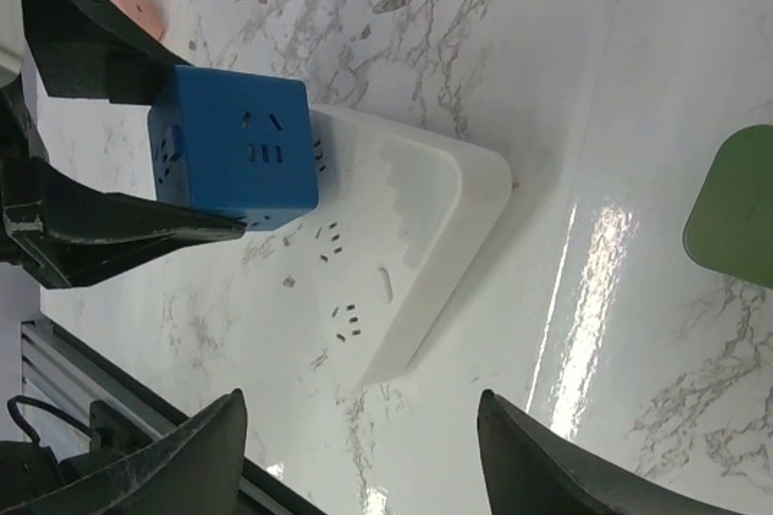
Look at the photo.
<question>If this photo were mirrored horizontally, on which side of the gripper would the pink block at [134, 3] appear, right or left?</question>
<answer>Right</answer>
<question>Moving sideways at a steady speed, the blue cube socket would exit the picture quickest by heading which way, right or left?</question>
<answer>Left</answer>
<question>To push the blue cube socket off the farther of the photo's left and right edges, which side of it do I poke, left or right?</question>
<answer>Left</answer>
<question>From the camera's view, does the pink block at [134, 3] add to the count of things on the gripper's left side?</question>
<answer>Yes</answer>
